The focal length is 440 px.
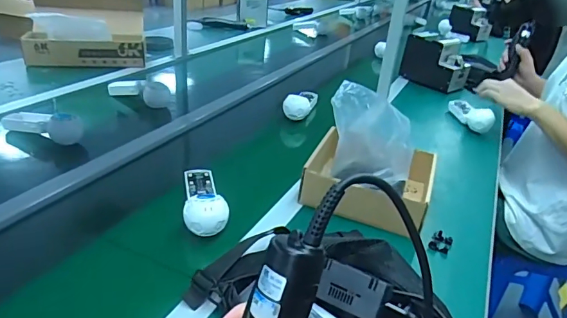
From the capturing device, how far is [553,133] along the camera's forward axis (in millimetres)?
1031

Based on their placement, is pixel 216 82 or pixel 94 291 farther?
pixel 216 82

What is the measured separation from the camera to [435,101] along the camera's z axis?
134.0 centimetres

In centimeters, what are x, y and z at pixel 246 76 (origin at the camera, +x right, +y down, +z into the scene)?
(-17.1, -38.2, 205.0)

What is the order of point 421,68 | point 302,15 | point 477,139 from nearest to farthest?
point 477,139
point 421,68
point 302,15

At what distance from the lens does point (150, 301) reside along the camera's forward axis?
0.617 m

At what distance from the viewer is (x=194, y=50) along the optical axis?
1967 mm

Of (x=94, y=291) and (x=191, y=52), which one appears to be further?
(x=191, y=52)

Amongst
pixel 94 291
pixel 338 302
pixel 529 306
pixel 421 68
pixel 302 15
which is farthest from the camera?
pixel 302 15

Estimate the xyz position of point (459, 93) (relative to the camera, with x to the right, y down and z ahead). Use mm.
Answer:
(574, -214, 1437)

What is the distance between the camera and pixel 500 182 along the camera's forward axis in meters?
1.241

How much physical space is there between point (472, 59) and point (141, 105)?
1130 millimetres

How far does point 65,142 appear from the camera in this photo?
33.61 inches

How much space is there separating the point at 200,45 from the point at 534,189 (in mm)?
1439

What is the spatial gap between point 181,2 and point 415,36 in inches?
29.97

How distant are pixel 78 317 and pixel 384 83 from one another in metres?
0.926

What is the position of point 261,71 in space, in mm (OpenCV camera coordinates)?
(-100, -406, 2055)

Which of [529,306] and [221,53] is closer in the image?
[529,306]

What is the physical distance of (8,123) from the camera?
0.869 m

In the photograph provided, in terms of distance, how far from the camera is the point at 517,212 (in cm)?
114.1

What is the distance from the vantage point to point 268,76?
1986mm

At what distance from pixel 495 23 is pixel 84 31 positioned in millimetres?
2069

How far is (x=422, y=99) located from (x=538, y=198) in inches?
16.44
